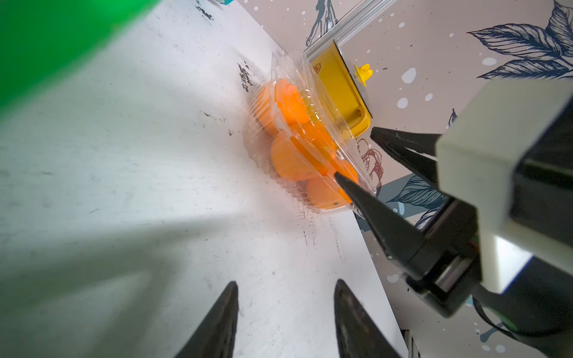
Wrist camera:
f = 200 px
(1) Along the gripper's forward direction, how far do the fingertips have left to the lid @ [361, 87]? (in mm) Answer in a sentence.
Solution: Depth-wise, along the approach, the lid @ [361, 87] lies in front of the fingers by 356 mm.
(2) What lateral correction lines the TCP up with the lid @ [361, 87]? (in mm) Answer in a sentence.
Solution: Relative to the jaws, the side-to-side position of the lid @ [361, 87] is 147 mm right.
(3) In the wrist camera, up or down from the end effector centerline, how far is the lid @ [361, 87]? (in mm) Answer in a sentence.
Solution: Looking through the wrist camera, the vertical separation between the gripper's forward line and the lid @ [361, 87] is 54 mm up.
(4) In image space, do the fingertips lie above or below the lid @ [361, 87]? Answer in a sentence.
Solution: In the image, the fingertips are below the lid @ [361, 87].
